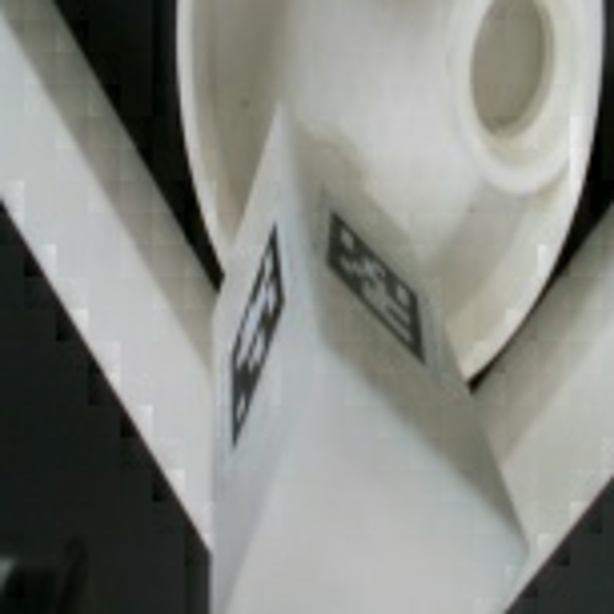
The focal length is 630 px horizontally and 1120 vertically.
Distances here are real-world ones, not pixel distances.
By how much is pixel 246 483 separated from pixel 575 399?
10.0 centimetres

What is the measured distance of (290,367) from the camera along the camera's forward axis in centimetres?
9.7

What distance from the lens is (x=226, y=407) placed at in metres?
0.125

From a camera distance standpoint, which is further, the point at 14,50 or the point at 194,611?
the point at 194,611

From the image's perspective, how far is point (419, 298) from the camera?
5.00 inches

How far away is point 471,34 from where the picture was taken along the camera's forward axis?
0.148 metres

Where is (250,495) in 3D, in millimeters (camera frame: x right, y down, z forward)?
(-9, 17, 100)

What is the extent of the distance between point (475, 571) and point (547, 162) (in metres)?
0.078

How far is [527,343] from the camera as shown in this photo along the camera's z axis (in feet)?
0.584

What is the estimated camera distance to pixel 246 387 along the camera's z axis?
0.116 m

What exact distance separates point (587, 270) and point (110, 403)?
0.144 metres

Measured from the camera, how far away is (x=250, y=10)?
0.557 feet

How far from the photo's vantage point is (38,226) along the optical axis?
0.527ft

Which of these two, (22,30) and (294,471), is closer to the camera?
(294,471)

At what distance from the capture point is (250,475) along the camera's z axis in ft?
0.337

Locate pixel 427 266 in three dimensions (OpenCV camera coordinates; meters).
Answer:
(0.034, -0.006, 0.179)

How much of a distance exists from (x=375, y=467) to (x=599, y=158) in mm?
123

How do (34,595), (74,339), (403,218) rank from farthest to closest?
(74,339) > (403,218) > (34,595)

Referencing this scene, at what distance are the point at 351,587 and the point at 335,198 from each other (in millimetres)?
50

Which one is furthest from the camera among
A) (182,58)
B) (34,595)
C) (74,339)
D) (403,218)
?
(74,339)

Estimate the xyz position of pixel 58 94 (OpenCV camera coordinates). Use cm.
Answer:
(-6.2, -3.0, 16.0)

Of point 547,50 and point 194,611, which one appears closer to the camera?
point 547,50

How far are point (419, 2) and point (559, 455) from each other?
3.03 inches
